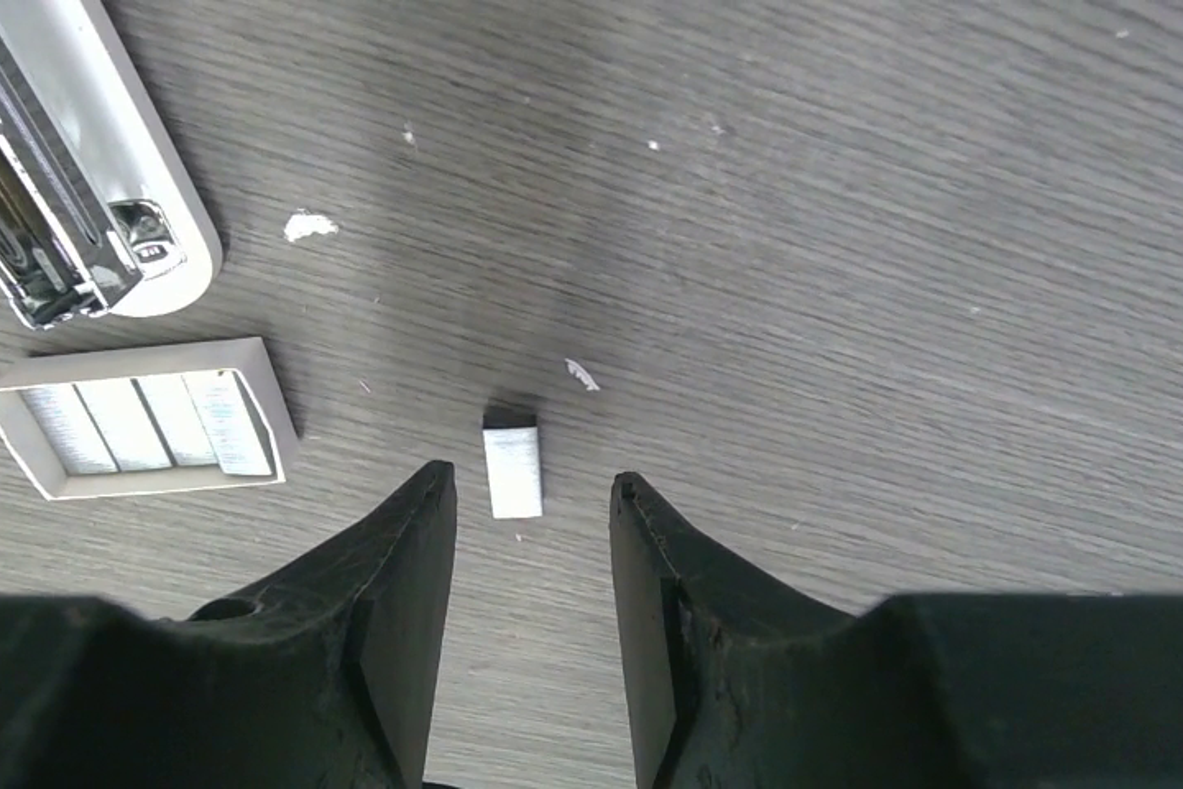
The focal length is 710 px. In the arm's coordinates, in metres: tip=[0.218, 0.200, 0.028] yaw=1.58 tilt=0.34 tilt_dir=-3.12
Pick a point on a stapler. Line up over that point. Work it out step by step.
Stapler: pixel (0, 78)
Where the gripper would land: (531, 439)
Offset right in the picture ≈ -0.074 m
Offset up in the picture ≈ 0.079 m
Picture right, in the arm's axes = (cos(yaw), sin(yaw)) = (cos(1.58), sin(1.58)) = (-0.009, 1.000)
Picture up, in the arm's axes = (-sin(yaw), cos(yaw)) = (-1.000, -0.009)
Move = offset right * picture right + offset up * picture up = -0.074 * (-0.009, 1.000) + 0.079 * (-1.000, -0.009) = (-0.078, -0.075) m
Target = tip + move = (0.218, 0.200) + (-0.078, -0.075) = (0.140, 0.125) m
Length of the move = sqrt((-0.078)^2 + (-0.075)^2) = 0.108 m
Lined up to begin with (within 0.02 m)? 0.108 >= 0.02, so no
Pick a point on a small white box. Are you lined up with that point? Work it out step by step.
Small white box: pixel (234, 410)
Where the gripper would land: (531, 439)
Offset right in the picture ≈ -0.062 m
Offset up in the picture ≈ 0.013 m
Picture right, in the arm's axes = (cos(yaw), sin(yaw)) = (cos(1.58), sin(1.58)) = (-0.009, 1.000)
Picture up, in the arm's axes = (-sin(yaw), cos(yaw)) = (-1.000, -0.009)
Move = offset right * picture right + offset up * picture up = -0.062 * (-0.009, 1.000) + 0.013 * (-1.000, -0.009) = (-0.012, -0.062) m
Target = tip + move = (0.218, 0.200) + (-0.012, -0.062) = (0.206, 0.138) m
Length of the move = sqrt((-0.012)^2 + (-0.062)^2) = 0.063 m
Lined up (within 0.02 m)? 0.063 >= 0.02, so no
